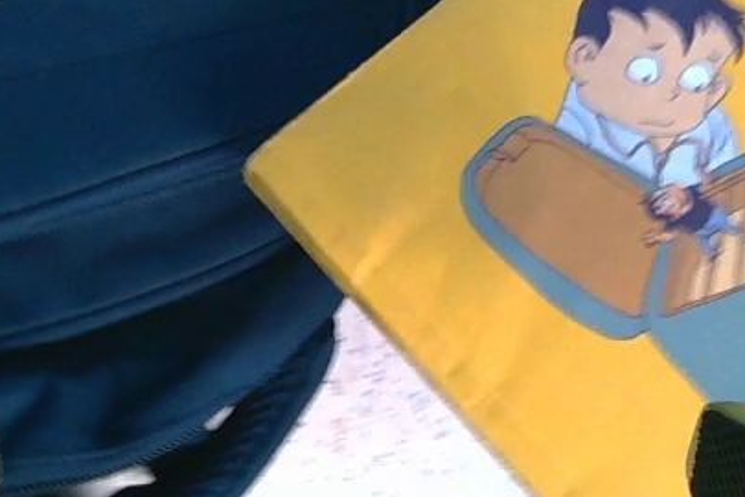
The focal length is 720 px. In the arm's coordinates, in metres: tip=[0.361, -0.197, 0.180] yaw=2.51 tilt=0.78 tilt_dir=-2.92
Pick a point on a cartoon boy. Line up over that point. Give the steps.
Cartoon boy: pixel (648, 72)
Where the gripper would land: (112, 335)
Error right in the picture ≈ 0.099 m
Error up in the picture ≈ 0.064 m
Picture right, in the arm's axes = (cos(yaw), sin(yaw)) = (cos(2.51), sin(2.51)) = (-0.807, 0.590)
Picture up, in the arm's axes = (-sin(yaw), cos(yaw)) = (-0.590, -0.807)
Move = error right · picture right + error up · picture up = 0.099 · (-0.807, 0.590) + 0.064 · (-0.590, -0.807) = (-0.118, 0.007) m
Target = tip + move = (0.361, -0.197) + (-0.118, 0.007) = (0.243, -0.190) m
Length of the move = √((-0.118)² + 0.007²) = 0.118 m
Already lined up (within 0.02 m)? 0.118 ≥ 0.02, so no
